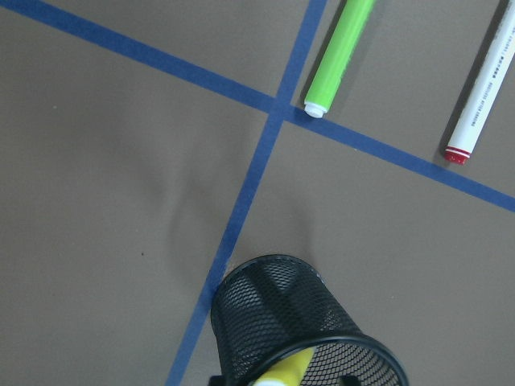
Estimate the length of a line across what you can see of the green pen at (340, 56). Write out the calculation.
True span ≈ 1.5 cm
Edges: (326, 50), (350, 61)
Span in the image = √((350 - 326)² + (61 - 50)²) = 26 px
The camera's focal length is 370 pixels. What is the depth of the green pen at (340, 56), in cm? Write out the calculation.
Depth = focal length × true span / span in the image = 370 × 1.5 / 26 = 21.3 cm
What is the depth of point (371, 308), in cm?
27.8
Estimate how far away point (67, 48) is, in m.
0.197
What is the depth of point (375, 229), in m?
0.263
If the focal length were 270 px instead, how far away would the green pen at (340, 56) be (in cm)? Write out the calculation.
Depth = focal length × true span / span in the image = 270 × 1.5 / 26 = 15.6 cm
